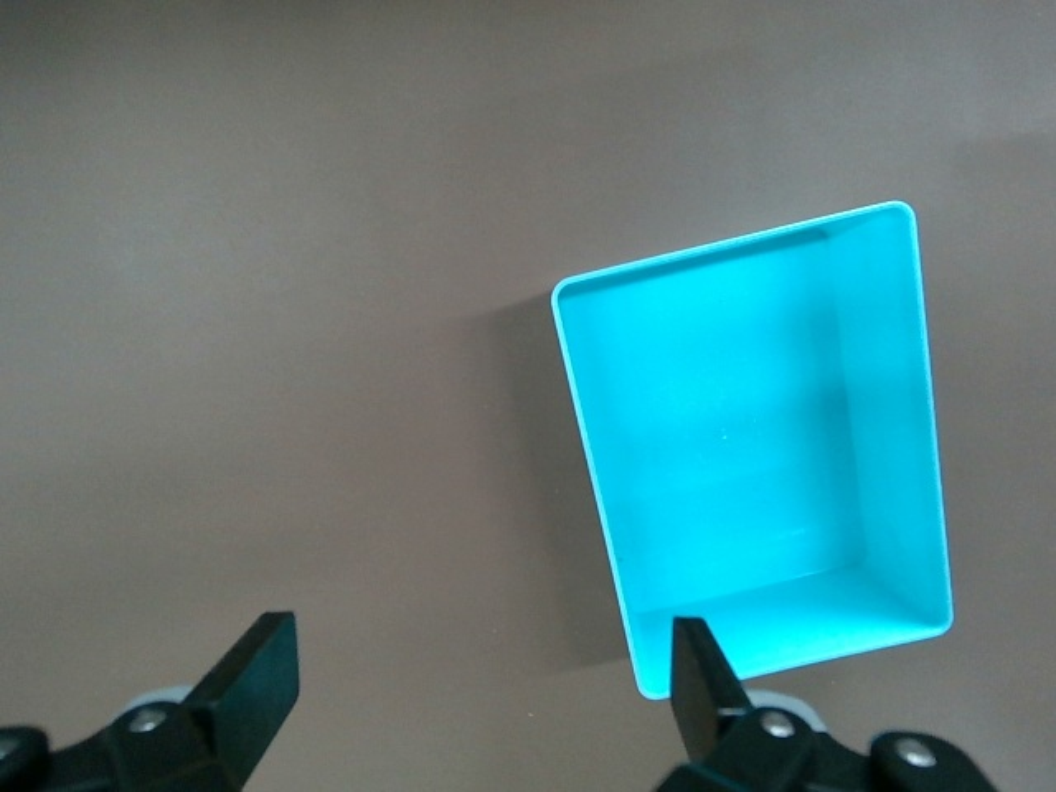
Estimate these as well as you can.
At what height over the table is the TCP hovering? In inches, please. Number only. 14
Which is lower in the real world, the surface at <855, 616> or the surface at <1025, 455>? surface at <1025, 455>
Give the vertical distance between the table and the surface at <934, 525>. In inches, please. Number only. 4
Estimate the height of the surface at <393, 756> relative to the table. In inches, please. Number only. 0
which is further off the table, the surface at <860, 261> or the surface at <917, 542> surface at <917, 542>
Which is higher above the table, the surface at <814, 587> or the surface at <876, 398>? surface at <876, 398>
